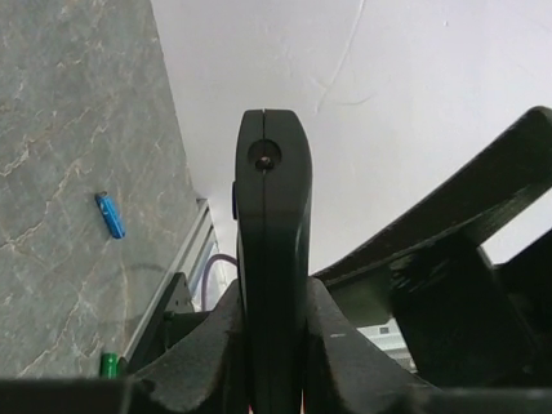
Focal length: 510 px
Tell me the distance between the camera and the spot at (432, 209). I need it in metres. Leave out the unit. 0.161
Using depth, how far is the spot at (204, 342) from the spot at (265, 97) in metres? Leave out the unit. 0.626
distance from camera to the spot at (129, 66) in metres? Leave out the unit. 0.522
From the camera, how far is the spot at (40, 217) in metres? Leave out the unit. 0.325
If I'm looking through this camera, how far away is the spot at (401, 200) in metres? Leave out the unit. 0.753
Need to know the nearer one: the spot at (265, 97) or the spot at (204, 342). spot at (204, 342)
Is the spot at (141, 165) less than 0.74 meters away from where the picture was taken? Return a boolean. True
